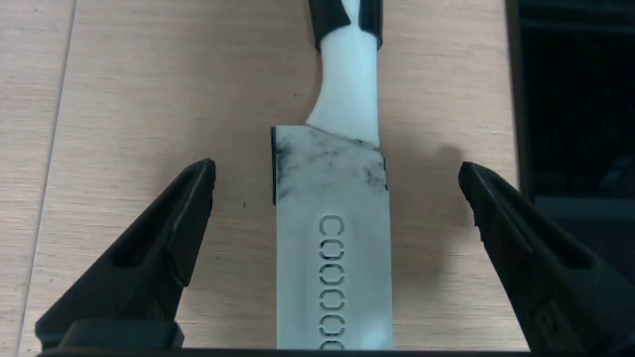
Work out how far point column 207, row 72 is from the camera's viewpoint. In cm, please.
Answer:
14.4 cm.
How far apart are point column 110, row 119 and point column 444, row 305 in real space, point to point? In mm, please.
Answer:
167 mm.
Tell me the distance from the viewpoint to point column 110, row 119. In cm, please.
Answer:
14.1 cm.
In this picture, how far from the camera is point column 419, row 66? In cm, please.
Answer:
14.8 cm.
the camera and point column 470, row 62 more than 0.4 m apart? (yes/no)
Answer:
No.
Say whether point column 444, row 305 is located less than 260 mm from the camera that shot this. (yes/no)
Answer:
Yes.
